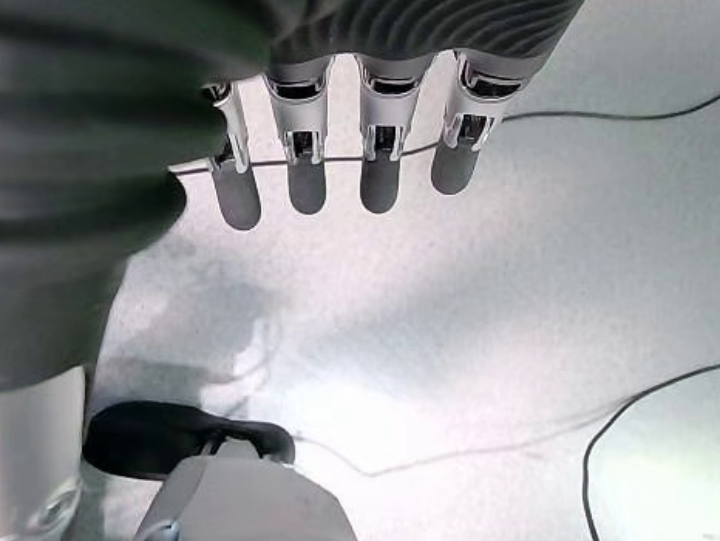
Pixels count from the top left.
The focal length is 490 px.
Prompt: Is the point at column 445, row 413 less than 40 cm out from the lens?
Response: No.

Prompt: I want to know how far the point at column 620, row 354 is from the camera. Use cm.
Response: 63.6

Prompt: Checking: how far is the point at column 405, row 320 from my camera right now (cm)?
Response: 57.9

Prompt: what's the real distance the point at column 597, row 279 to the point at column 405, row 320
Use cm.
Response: 26.5

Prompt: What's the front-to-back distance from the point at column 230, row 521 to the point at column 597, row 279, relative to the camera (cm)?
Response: 43.9

